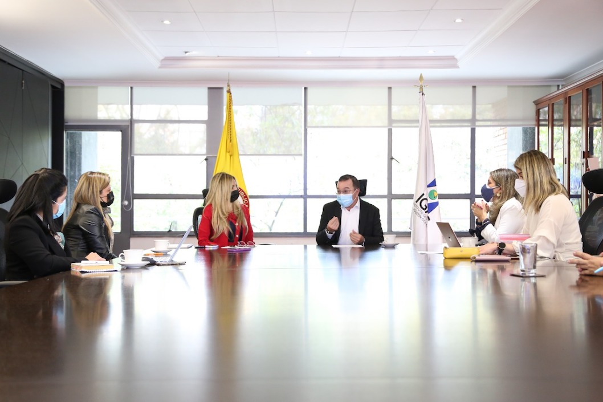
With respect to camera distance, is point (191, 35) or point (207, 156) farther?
point (207, 156)

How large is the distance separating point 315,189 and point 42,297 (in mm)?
6199

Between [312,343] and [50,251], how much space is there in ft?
7.35

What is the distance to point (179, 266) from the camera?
9.02ft

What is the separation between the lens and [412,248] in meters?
3.88

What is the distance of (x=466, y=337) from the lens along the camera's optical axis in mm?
1198

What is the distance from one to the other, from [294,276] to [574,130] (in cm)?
540

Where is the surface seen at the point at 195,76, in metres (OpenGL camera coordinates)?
(-1.40, 1.63, -7.42)

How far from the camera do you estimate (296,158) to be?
783 centimetres

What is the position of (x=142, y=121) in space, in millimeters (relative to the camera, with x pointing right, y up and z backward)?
(-2181, 1085, -7727)

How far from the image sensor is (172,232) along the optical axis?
7.72m

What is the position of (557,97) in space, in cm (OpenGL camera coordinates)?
(316, 127, -696)

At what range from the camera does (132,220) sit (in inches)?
307

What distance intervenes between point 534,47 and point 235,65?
345 centimetres

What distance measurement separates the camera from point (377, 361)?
102 cm

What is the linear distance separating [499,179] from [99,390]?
3970 millimetres

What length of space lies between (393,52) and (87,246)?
440 cm

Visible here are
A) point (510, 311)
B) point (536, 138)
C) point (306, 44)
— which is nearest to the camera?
point (510, 311)

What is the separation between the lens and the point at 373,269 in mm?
2531

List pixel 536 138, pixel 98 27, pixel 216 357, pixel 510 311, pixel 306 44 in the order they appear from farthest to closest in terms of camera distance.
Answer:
pixel 536 138, pixel 306 44, pixel 98 27, pixel 510 311, pixel 216 357

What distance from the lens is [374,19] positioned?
18.0 feet

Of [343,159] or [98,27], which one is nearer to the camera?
[98,27]

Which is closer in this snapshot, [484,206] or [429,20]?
[484,206]
